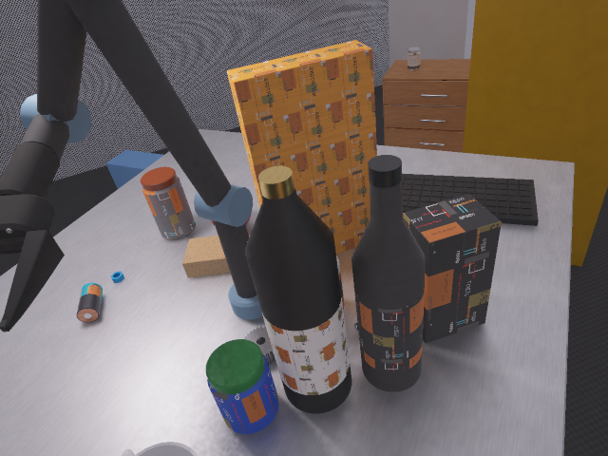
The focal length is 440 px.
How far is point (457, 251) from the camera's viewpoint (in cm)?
50.9

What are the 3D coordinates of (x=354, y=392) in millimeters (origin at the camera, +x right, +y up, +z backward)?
(63, -206, -552)

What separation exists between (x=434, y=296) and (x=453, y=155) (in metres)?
0.521

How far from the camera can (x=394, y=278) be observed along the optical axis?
0.432 metres

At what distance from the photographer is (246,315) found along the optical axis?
0.663m

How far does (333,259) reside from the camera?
0.426m

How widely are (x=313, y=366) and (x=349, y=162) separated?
1.044 feet

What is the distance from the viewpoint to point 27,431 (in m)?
0.573

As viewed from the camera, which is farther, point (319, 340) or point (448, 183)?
point (448, 183)

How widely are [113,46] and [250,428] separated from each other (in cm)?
42.7

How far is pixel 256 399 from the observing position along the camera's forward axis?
0.491 meters

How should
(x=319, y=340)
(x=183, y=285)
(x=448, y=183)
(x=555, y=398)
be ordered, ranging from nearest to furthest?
(x=319, y=340), (x=555, y=398), (x=183, y=285), (x=448, y=183)

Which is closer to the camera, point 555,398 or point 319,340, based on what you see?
point 319,340

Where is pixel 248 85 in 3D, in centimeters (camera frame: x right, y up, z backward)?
(-7.0, 18.1, -56.0)

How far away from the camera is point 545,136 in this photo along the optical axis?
1638mm

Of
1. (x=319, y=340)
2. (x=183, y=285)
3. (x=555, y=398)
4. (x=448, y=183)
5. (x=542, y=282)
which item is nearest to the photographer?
(x=319, y=340)

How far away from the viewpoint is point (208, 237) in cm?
79.6

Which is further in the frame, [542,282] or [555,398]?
[542,282]

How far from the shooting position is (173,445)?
42.4 cm

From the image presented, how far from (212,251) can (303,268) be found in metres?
0.399

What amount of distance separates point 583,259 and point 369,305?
179.2cm

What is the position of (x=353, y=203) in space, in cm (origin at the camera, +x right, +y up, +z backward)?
(8.1, 3.9, -71.6)

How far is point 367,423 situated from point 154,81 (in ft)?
1.440
